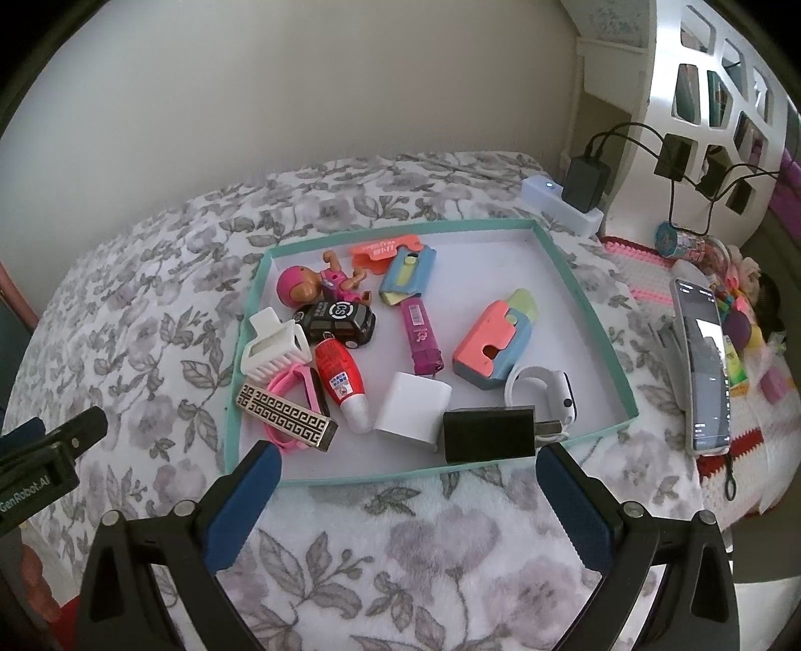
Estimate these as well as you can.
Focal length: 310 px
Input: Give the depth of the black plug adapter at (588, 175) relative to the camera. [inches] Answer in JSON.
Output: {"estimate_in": 11}
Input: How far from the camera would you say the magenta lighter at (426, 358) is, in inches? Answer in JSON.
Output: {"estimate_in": 8}
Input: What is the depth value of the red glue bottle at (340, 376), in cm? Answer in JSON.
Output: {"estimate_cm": 21}
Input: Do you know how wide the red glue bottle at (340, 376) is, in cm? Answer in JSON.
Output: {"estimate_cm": 3}
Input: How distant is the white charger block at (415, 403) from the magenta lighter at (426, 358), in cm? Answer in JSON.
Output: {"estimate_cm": 3}
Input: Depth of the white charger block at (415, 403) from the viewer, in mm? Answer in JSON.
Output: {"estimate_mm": 192}
